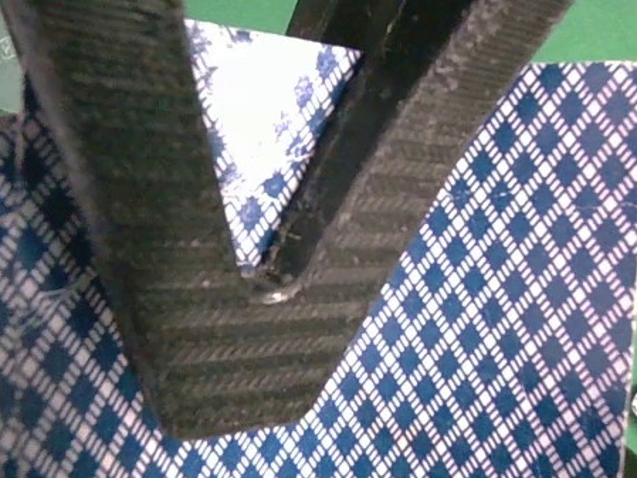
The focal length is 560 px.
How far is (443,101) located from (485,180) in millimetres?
13

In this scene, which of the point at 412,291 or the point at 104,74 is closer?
the point at 104,74

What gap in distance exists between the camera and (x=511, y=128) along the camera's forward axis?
0.200 feet

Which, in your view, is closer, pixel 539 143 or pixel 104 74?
pixel 104 74

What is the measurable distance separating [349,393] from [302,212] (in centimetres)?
2.1

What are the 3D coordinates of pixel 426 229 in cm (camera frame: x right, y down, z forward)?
(1.2, -0.1, 6.2)

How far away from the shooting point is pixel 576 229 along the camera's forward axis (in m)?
0.06

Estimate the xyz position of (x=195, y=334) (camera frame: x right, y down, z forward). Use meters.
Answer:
(-0.011, 0.009, 0.053)

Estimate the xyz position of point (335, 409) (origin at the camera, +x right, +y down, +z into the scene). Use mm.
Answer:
(2, 19, 62)

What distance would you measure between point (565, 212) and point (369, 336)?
0.03 metres

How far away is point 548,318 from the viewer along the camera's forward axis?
0.06 m

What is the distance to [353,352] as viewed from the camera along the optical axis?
2.45 inches

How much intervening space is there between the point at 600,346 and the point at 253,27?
0.18 m

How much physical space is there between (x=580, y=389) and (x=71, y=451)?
0.172 feet

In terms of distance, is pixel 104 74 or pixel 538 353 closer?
pixel 104 74

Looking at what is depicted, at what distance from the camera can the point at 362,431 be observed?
0.203 feet

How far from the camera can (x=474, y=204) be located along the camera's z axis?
6.1 centimetres

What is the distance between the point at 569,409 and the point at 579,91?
3.5cm

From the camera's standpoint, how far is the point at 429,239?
62 mm

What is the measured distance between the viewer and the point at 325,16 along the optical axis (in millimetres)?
67

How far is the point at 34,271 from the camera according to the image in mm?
50
